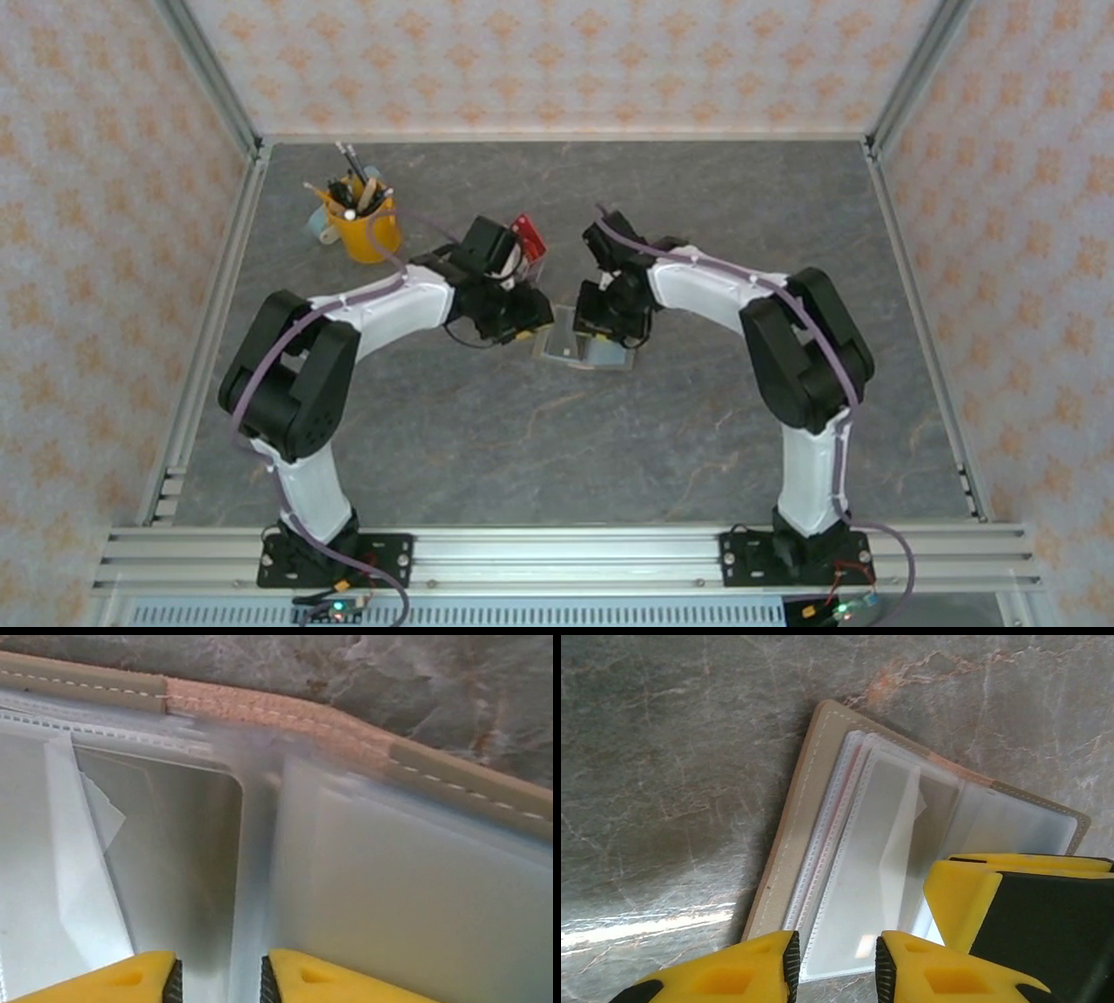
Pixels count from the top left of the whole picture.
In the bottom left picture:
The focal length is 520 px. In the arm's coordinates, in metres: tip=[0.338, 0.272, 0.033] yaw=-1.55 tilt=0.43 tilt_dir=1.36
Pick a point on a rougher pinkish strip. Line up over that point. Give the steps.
Rougher pinkish strip: pixel (254, 708)
Going straight down, the gripper lands at: (247, 932)
Error right in the image ≈ -0.001 m
Error up in the image ≈ 0.045 m
Image right, in the arm's axes = (cos(yaw), sin(yaw)) = (cos(-1.55), sin(-1.55)) = (0.021, -1.000)
Image up, in the arm's axes = (-sin(yaw), cos(yaw)) = (1.000, 0.021)
Move = error right × image right + error up × image up = -0.001 × (0.021, -1.000) + 0.045 × (1.000, 0.021) = (0.045, 0.002) m
Goal = tip + move = (0.338, 0.272) + (0.045, 0.002) = (0.383, 0.274) m
Distance to move = √(0.045² + 0.002²) = 0.045 m
Lined up before moving (within 0.02 m)? 0.045 ≥ 0.02, so no
